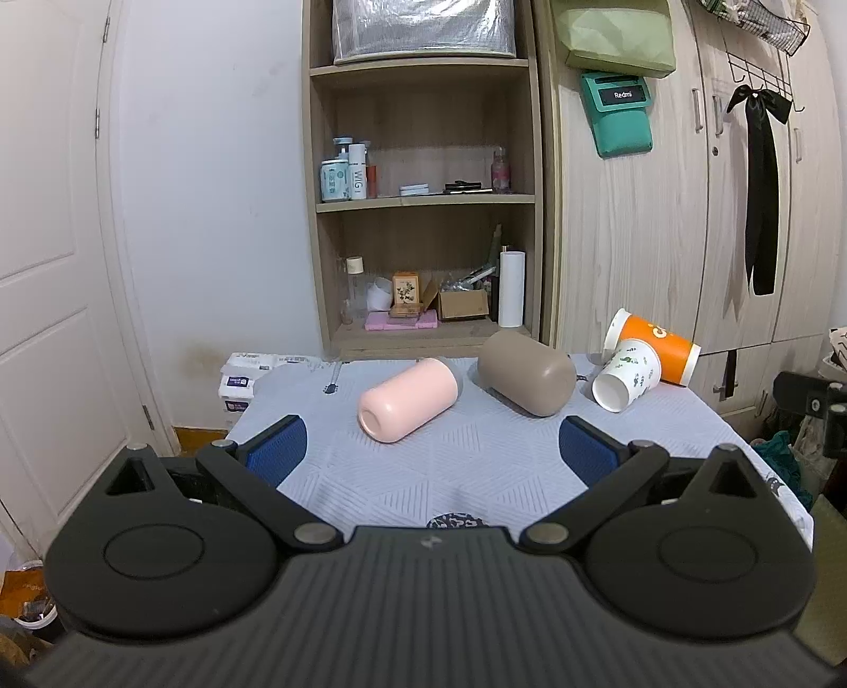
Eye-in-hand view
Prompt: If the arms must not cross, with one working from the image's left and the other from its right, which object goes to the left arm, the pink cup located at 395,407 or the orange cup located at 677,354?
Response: The pink cup.

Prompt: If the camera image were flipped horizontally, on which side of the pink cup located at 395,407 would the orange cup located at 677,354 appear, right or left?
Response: Left.

